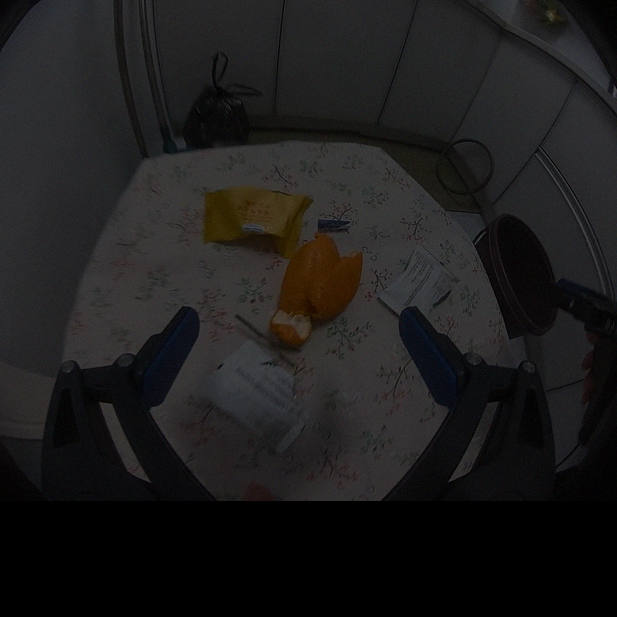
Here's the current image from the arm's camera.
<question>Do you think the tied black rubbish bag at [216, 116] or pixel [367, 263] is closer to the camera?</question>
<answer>It's pixel [367, 263].</answer>
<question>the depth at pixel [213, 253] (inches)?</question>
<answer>The camera is 10.3 inches from pixel [213, 253].</answer>
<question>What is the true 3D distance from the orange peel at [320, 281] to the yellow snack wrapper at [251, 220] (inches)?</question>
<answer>Best guess: 3.8 inches.</answer>
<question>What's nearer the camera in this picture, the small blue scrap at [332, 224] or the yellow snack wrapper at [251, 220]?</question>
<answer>The yellow snack wrapper is in front.</answer>
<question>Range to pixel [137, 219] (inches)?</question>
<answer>10.5 inches or so.</answer>
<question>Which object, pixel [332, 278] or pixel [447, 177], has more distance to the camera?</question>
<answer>Looks like pixel [447, 177].</answer>
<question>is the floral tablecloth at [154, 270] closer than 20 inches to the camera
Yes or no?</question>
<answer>yes</answer>
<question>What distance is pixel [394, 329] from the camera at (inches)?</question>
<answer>The camera is 9.4 inches from pixel [394, 329].</answer>
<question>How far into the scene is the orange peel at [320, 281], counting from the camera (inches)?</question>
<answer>It's 8.4 inches away.</answer>
